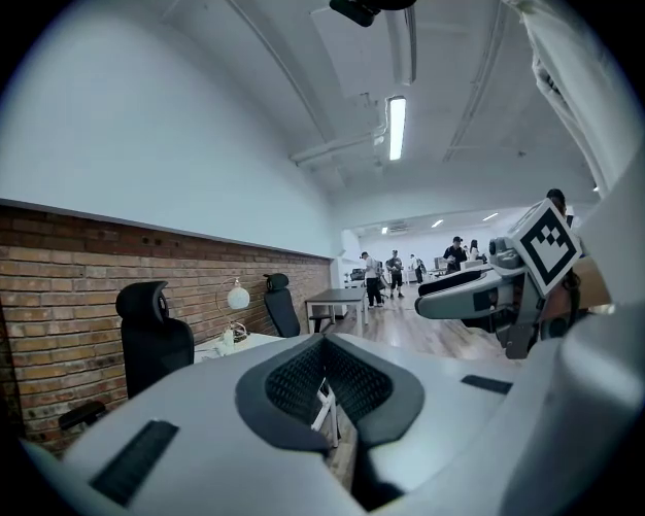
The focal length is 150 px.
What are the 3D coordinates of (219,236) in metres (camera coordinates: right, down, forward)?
(-0.676, -0.145, 0.924)

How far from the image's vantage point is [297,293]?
204.7 centimetres

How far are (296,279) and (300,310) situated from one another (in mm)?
431

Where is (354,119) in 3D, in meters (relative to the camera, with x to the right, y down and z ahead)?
(0.470, -2.034, 1.843)

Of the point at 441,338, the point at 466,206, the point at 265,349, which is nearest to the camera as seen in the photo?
the point at 265,349

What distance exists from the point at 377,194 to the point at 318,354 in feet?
12.405

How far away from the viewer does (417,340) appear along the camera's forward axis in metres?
1.947

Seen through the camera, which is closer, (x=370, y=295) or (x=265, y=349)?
(x=265, y=349)

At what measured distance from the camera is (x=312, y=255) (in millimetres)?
2539

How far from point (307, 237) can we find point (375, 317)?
7.964ft

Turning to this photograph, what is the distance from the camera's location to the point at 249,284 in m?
1.290

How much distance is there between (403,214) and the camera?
3.144 metres

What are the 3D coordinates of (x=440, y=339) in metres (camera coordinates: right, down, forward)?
(1.720, 1.184, 1.798)

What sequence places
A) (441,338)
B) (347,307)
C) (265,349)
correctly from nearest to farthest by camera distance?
(265,349), (441,338), (347,307)

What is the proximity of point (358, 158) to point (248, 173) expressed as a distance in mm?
2084

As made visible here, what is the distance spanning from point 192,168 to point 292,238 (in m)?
1.239

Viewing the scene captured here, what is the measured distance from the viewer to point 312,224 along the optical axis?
8.255 feet

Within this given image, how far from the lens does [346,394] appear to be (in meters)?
0.075

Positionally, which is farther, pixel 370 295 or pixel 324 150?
pixel 370 295

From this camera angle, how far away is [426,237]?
5160mm

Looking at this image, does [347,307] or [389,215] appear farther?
[347,307]

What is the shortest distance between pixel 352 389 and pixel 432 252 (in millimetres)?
6460

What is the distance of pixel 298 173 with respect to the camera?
2177 mm
